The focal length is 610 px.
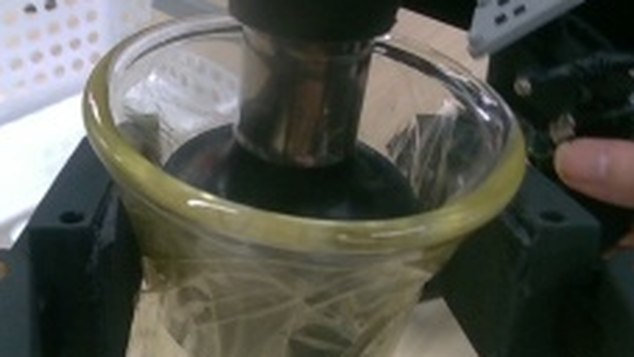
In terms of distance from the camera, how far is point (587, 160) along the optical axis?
219mm

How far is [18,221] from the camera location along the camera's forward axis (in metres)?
0.184

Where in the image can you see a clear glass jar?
[303,252]

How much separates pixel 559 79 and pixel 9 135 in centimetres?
28.0

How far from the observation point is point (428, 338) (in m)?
0.267

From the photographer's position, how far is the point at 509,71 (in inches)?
9.29

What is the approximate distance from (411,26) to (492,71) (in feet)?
0.978

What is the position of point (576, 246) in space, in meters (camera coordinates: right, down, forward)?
(0.030, 0.008, 0.078)

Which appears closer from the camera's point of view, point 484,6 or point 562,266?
point 562,266

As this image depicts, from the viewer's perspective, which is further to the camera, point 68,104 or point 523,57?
point 68,104

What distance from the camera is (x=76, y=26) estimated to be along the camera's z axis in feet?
1.171

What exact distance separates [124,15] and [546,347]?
343 mm

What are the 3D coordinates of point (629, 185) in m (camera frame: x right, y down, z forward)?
(0.101, 0.002, 0.217)

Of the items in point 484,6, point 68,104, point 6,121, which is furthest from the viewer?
point 68,104

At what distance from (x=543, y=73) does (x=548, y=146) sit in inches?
1.41

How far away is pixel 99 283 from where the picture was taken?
2.79 inches

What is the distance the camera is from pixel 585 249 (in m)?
0.079

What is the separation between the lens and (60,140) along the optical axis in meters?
0.332
